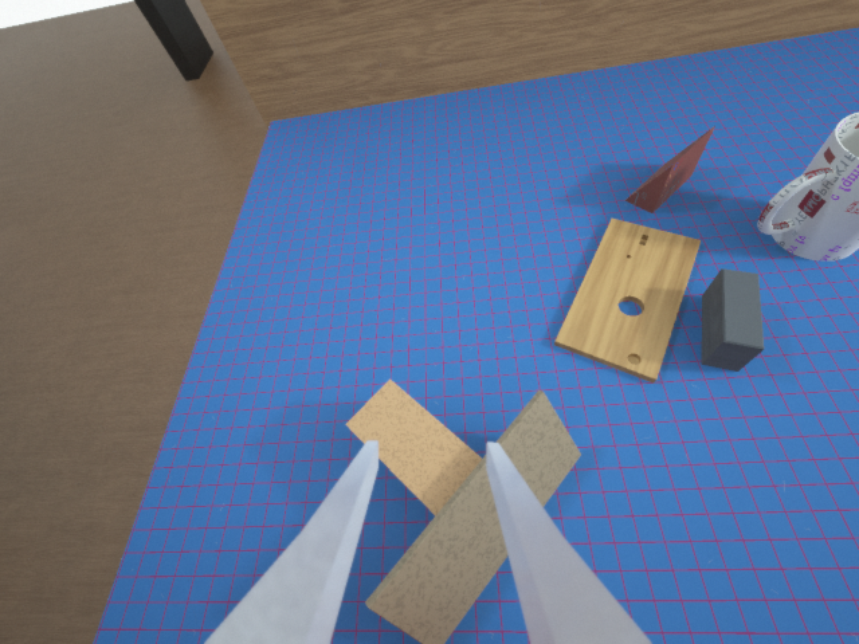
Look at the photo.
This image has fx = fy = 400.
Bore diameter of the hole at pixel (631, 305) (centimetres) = 2.3
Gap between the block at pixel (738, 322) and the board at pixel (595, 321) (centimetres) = 1.6
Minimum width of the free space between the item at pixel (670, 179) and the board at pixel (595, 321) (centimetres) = 3.0
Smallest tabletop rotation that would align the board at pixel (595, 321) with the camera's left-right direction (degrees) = 60
